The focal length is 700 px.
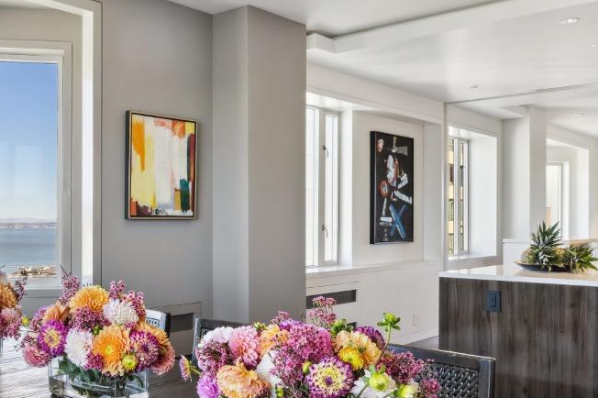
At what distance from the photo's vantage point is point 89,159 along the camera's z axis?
12.5 ft

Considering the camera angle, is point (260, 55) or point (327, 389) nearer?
point (327, 389)

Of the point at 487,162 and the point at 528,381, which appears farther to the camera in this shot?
the point at 487,162

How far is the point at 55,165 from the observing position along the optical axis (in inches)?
167

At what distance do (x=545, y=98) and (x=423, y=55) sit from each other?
2.51 m

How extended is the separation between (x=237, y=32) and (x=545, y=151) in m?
5.36

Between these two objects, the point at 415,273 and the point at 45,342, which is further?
the point at 415,273

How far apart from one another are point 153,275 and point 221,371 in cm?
289

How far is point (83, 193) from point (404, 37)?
2.45m

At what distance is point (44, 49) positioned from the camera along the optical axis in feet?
13.8

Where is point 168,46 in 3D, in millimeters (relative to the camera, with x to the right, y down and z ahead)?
(-818, -936, 4298)

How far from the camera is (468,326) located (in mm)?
4361

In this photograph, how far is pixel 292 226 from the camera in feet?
15.5

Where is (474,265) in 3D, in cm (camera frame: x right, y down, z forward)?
(195, 78, 832)

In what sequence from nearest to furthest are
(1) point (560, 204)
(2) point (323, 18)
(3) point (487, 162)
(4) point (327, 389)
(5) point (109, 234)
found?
(4) point (327, 389), (5) point (109, 234), (2) point (323, 18), (3) point (487, 162), (1) point (560, 204)

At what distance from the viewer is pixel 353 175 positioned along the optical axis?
22.2 ft

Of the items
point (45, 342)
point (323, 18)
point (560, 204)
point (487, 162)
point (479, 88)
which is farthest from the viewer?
point (560, 204)

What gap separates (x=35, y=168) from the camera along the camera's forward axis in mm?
4220

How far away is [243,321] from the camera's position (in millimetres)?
4374

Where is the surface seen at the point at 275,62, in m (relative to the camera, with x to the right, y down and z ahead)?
(-0.17, -0.88, 4.66)

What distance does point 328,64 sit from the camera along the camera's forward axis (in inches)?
232

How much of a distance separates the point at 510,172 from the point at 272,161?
4739mm

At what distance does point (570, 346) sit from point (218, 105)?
248cm
